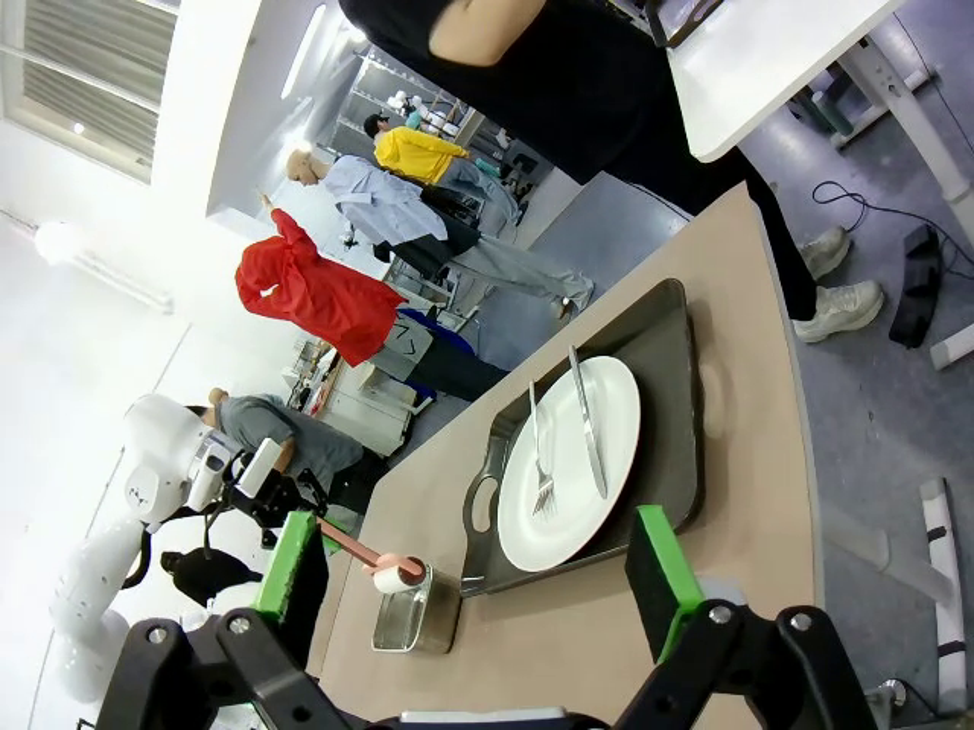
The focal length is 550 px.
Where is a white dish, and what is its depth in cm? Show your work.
Pixel: (539, 540)
Edge pixels: (517, 567), (620, 362)
Span in pixels = sqrt((620 - 517)^2 + (567 - 362)^2) = 229 px
Physical span: about 25.4 cm
Distance from the camera = focal length * physical span / span in pixels = 550 * 25.4 / 229 = 61.0 cm
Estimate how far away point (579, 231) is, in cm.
338.0
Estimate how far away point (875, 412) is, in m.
1.11
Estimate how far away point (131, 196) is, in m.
3.95
